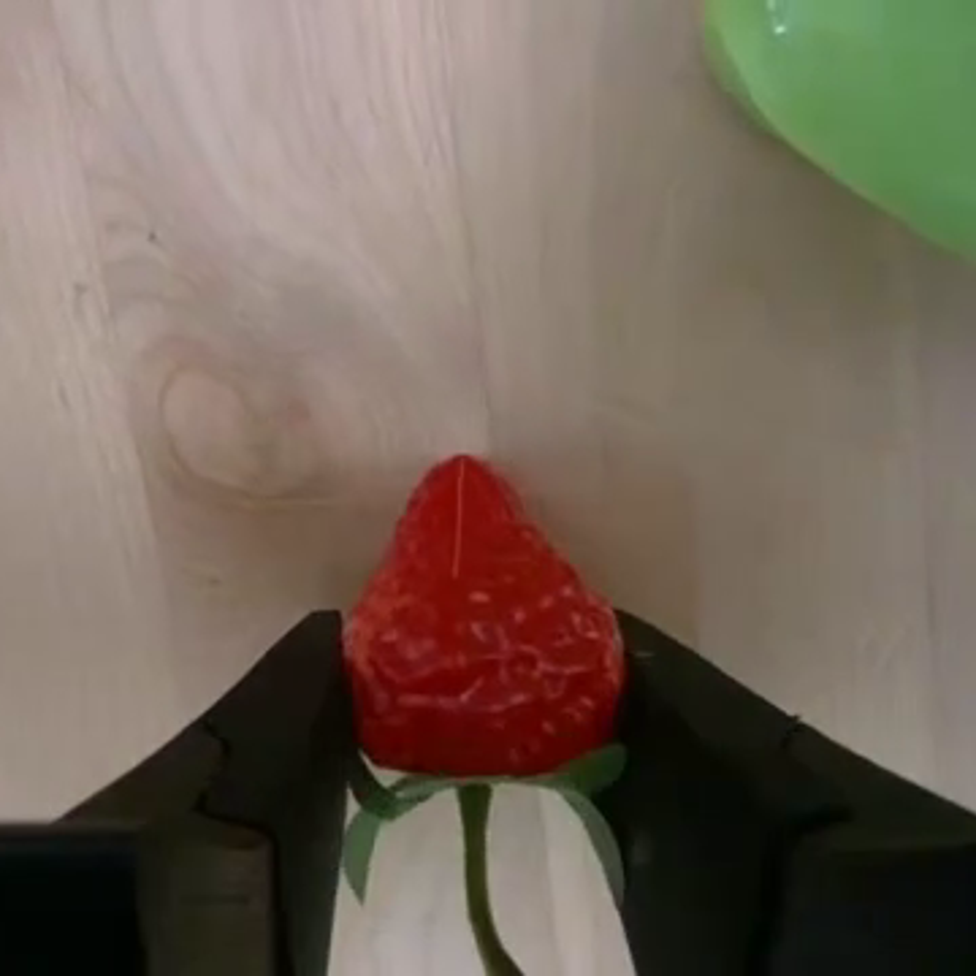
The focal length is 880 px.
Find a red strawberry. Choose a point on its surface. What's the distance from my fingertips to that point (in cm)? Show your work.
Where the fingertips would meet: pixel (442, 650), depth ≈ 11.0 cm
Red strawberry: pixel (481, 641), depth ≈ 7.7 cm
Ahead = object depth - fingertip depth = 7.7 - 11.0 = -3.3 cm
Right of the fingertips ≈ 0.0 cm
Down from the fingertips ≈ -0.6 cm
Total distance = sqrt(ahead^2 + right^2 + down^2) = sqrt((-3.3)^2 + 0.0^2 + (-0.6)^2) = 3.4 cm
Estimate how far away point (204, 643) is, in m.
0.11
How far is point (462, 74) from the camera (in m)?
0.09
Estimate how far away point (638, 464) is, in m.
0.10
